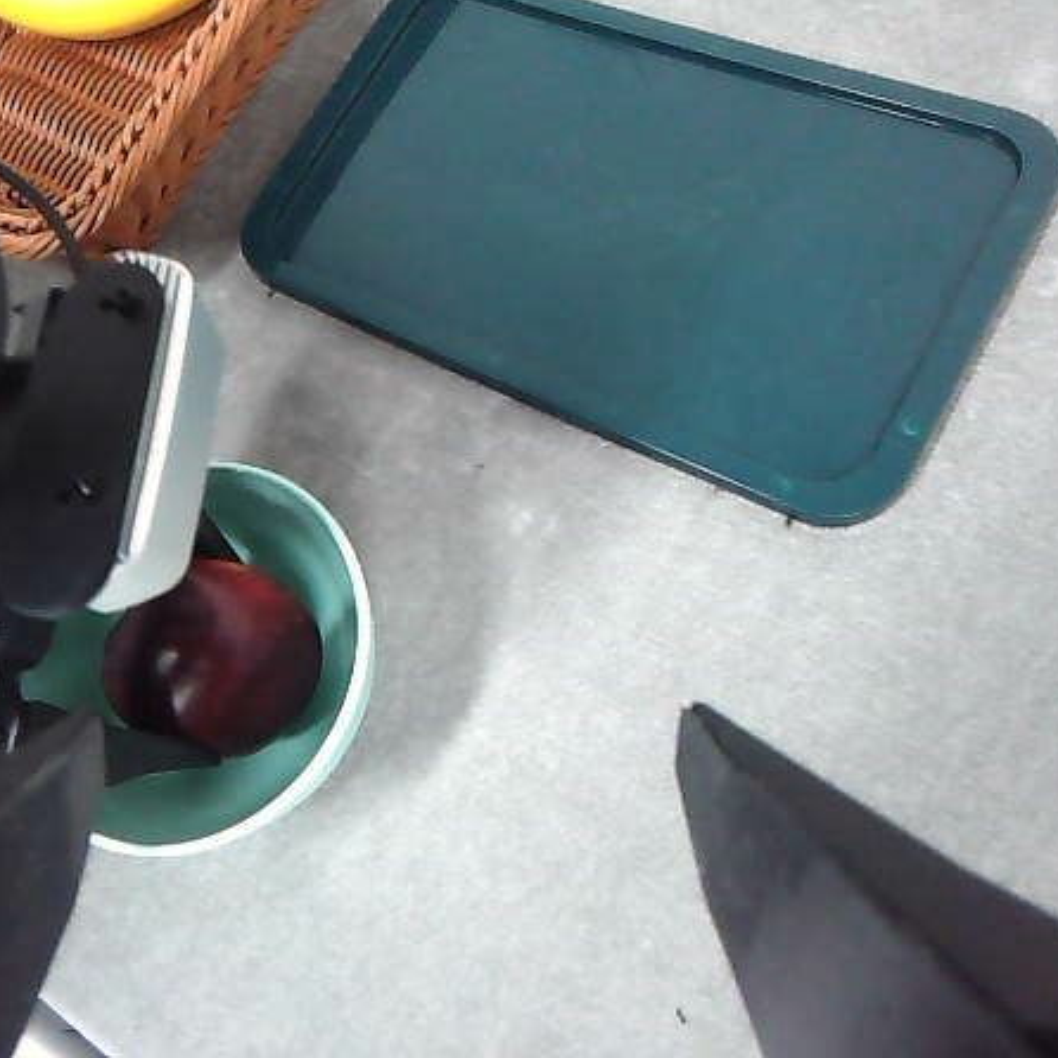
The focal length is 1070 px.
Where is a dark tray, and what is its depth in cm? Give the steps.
Position in the image: (655, 231)
Endpoints: (340, 74), (979, 346)
Span in the image = √((979 - 340)² + (346 - 74)²) = 694 px
Real span ≈ 26.8 cm
Depth = focal length × real span / span in the image = 1070 × 26.8 / 694 = 41.3 cm
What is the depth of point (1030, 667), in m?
0.308
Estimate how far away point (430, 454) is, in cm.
38.4
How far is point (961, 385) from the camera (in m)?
0.342
